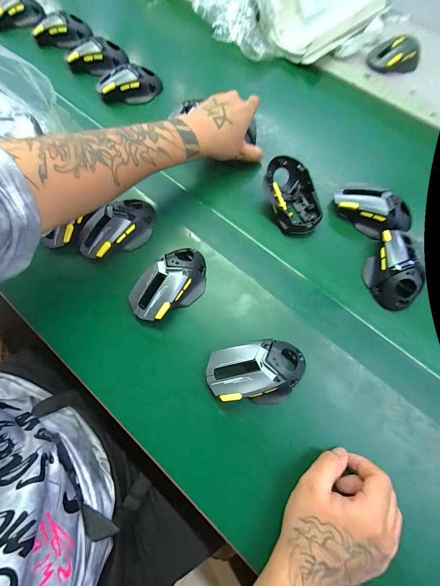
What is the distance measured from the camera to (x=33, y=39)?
55.5 cm

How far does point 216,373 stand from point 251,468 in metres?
0.109

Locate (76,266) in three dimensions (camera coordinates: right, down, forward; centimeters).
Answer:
(-21.1, -3.9, 40.4)

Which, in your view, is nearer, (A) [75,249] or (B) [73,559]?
(B) [73,559]

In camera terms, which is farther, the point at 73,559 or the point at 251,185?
the point at 251,185

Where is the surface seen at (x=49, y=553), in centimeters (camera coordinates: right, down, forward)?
(-15.5, 23.6, 25.0)

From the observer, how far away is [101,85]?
19.18 inches

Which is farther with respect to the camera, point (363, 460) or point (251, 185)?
point (251, 185)

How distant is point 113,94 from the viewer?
1.646 ft

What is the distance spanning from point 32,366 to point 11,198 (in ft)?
1.101

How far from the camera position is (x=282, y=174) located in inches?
16.69

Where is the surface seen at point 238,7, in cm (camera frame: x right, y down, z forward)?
(3.4, -52.4, 50.3)

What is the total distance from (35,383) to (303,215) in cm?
49.8

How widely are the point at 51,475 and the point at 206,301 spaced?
26.0 centimetres

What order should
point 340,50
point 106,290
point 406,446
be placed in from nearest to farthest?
point 406,446 < point 106,290 < point 340,50

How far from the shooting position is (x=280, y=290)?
378 millimetres

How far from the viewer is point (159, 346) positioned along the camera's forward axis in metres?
0.364

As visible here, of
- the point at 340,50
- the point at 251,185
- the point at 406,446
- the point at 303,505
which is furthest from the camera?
the point at 340,50

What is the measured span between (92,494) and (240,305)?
300 mm

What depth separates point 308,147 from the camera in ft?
2.296

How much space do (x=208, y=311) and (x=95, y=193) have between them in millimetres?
197

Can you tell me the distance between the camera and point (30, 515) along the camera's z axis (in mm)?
233

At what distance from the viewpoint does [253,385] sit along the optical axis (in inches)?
12.19
